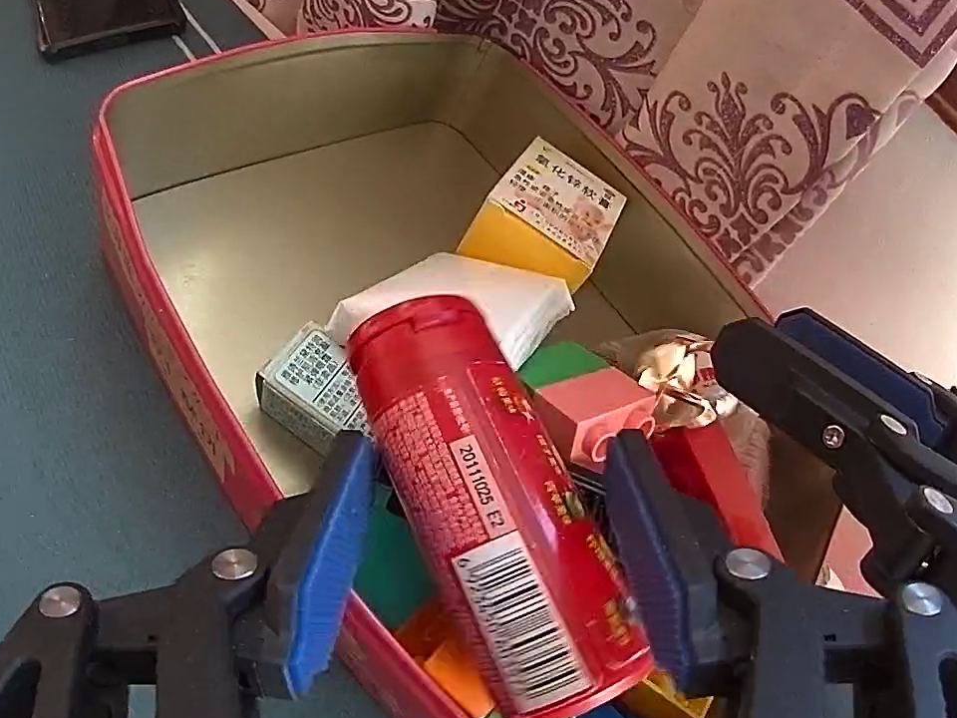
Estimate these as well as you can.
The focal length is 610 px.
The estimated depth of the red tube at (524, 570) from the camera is 9.8cm.
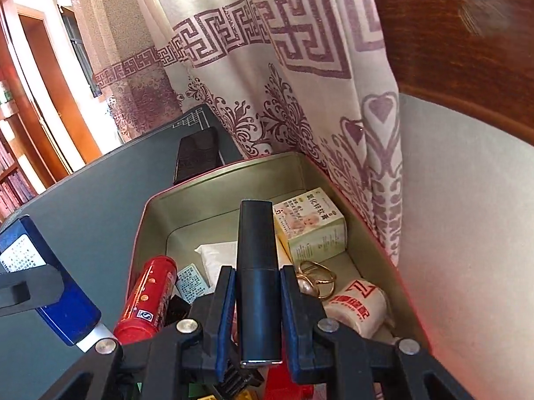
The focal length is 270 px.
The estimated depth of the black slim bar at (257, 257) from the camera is 11.8cm.
